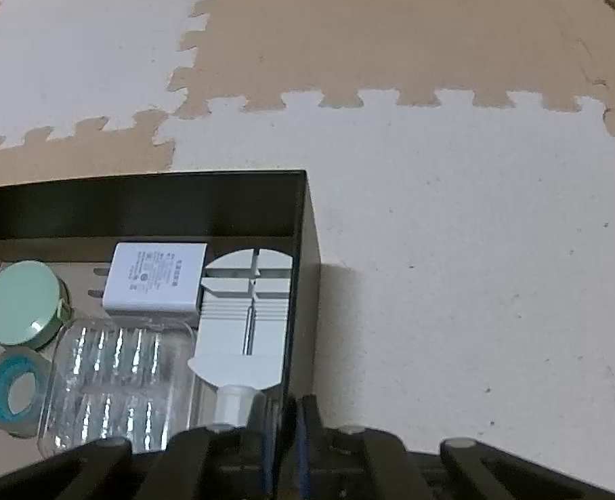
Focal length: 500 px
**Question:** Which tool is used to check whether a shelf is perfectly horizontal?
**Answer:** A spirit level

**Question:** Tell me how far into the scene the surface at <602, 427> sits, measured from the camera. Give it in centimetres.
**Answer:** ~18.5 cm.

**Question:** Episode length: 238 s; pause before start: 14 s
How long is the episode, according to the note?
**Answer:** The episode is 238 s long.

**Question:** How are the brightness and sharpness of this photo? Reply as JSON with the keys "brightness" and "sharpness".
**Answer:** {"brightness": "moderate", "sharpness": "slightly soft"}

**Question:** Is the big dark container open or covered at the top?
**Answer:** It is open at the top, so the things inside can be seen.

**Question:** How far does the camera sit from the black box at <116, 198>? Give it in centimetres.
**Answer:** ~20.9 cm.

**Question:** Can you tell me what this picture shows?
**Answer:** A gripper is over the edge of an open black box holding a white power adapter, a clear plastic case, a round mint-green item and other small things, on a floor of beige and off-white interlocking mats.

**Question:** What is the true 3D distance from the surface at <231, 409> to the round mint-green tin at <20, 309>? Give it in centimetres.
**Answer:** ~13.1 cm.

